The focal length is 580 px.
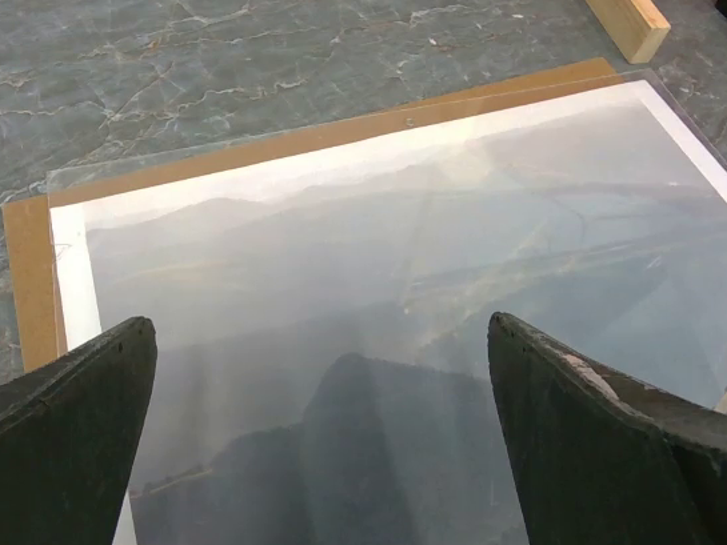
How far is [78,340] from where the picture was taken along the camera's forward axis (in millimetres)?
205

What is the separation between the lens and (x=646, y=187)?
0.27m

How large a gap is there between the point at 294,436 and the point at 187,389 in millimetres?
41

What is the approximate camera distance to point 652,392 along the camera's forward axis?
0.320 ft

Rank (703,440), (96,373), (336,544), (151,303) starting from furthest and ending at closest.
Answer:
(151,303) → (336,544) → (96,373) → (703,440)

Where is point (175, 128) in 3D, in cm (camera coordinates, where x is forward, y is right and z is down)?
(26.3, -8.8, -6.7)

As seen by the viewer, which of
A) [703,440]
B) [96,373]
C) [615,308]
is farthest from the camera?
[615,308]

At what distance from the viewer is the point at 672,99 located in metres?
0.31

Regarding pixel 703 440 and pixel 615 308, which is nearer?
pixel 703 440

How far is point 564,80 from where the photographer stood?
30.6 centimetres

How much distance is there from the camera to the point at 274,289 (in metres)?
0.23

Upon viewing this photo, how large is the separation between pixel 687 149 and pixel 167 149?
24.6 cm

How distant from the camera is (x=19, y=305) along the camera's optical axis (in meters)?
0.21

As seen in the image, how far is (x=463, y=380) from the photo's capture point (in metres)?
0.22

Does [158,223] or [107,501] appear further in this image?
[158,223]

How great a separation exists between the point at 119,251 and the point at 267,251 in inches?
2.35

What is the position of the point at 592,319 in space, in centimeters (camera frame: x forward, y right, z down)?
(23.6, 9.1, 1.8)

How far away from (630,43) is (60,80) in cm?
29.9

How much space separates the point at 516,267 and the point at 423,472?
94 millimetres

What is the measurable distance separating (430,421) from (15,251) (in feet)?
0.57

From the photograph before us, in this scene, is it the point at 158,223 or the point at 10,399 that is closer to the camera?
the point at 10,399

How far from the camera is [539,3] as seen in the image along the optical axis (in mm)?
341

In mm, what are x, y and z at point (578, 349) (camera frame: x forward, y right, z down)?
(228, 82, 30)
